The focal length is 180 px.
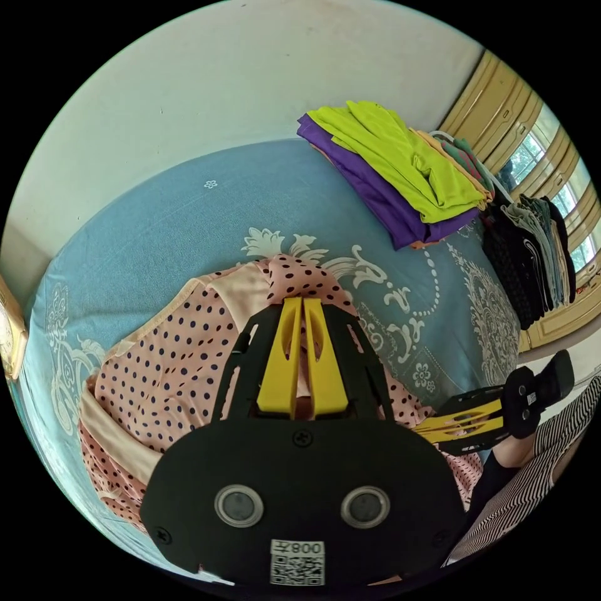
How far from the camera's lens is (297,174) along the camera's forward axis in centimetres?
27.0

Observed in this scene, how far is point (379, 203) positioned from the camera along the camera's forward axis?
0.771ft

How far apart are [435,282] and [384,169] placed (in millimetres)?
206

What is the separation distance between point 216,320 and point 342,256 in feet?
0.573

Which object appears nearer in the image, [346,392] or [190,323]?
[346,392]

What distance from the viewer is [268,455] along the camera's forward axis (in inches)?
1.64

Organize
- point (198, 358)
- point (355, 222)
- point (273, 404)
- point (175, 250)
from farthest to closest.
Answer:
point (355, 222) → point (175, 250) → point (198, 358) → point (273, 404)

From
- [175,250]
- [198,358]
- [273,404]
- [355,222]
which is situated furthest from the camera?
[355,222]

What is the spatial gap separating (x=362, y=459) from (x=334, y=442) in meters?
0.011

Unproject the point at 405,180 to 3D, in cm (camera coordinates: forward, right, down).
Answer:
(18.0, 13.9, -17.3)

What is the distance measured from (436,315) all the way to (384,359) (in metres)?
0.133

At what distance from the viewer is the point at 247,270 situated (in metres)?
0.178

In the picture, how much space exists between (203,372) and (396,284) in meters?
0.269

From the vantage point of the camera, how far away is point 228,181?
231mm

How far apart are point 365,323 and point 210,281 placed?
182 mm

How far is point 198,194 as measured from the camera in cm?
21.1

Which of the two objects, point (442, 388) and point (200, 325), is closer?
point (200, 325)

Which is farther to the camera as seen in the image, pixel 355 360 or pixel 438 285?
pixel 438 285

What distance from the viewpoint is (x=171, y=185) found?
20.5 centimetres

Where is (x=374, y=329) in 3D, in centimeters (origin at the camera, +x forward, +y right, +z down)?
(20.7, 8.8, 2.8)

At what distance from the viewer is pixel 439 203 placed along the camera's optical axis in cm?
17.6

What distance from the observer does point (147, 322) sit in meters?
0.147

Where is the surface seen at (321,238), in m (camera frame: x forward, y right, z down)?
(0.231, 0.024, -0.094)
